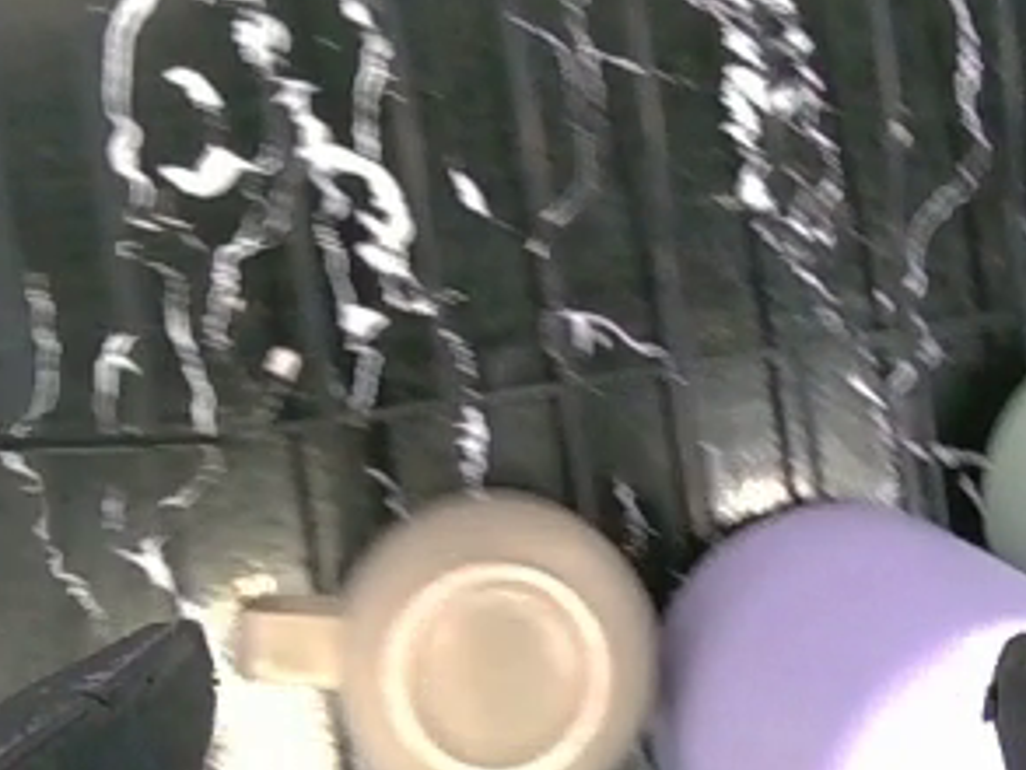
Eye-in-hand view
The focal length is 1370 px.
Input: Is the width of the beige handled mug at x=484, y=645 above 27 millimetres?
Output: Yes
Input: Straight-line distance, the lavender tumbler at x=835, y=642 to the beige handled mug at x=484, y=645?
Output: They're about 70 millimetres apart.
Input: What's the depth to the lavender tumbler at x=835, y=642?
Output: Estimated at 203 millimetres.
